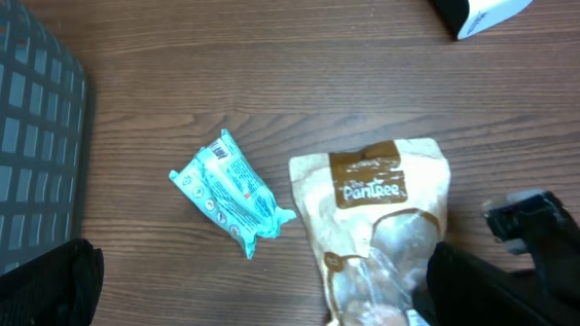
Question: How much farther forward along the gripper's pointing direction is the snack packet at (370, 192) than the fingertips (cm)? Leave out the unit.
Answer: 20.0

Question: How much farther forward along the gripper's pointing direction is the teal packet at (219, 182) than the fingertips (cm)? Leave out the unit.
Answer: 21.6

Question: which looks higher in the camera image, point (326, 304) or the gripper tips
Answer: the gripper tips

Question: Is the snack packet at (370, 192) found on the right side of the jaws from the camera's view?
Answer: yep

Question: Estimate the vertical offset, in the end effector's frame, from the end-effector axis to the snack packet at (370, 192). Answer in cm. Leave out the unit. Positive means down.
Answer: 11.6

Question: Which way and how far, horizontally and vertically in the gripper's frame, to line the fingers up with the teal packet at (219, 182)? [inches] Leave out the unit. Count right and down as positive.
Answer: (-1.4, 4.5)

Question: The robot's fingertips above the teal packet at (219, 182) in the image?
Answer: nope

